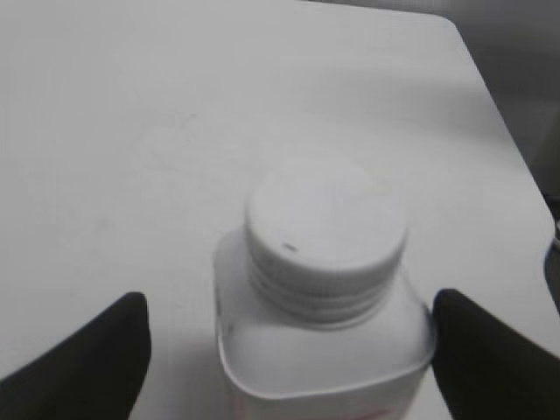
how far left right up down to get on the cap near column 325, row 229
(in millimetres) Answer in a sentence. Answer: Getting the TCP in line with the cap near column 325, row 229 takes 8 millimetres to the right and 33 millimetres up.
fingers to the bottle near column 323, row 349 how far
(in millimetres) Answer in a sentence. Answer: Measured at the fingertips, my distance to the bottle near column 323, row 349 is 20 millimetres.
